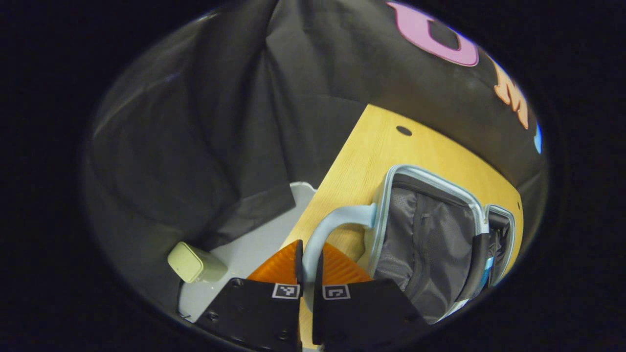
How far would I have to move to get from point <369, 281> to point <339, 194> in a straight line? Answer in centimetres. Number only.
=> 18.9
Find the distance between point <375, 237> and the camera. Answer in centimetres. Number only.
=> 13.5
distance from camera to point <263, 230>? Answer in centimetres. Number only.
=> 81.5
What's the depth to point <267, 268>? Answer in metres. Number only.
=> 0.085
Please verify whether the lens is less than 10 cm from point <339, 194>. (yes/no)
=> no
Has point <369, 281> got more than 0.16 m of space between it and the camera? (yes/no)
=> no
